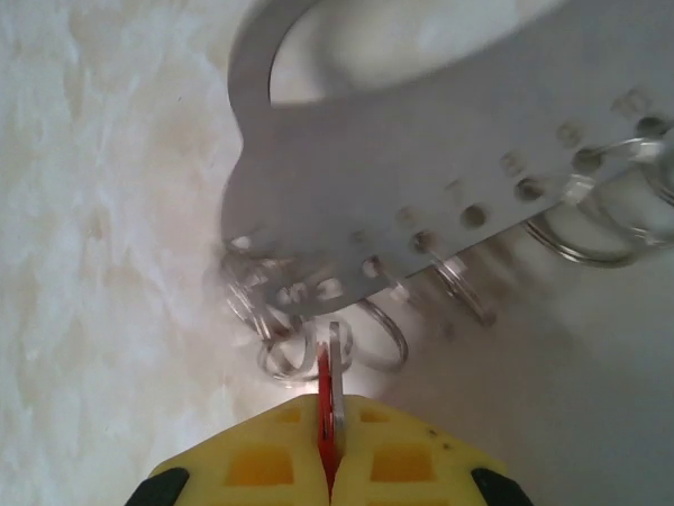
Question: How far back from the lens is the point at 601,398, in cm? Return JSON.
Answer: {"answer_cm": 8.2}

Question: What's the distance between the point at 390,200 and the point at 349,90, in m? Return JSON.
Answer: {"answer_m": 0.036}

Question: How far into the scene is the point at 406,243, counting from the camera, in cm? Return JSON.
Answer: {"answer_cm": 9.7}

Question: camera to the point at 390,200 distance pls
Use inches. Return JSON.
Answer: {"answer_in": 3.9}

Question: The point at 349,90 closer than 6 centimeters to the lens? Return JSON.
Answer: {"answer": false}

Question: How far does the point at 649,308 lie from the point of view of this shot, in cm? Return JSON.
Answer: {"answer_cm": 8.0}

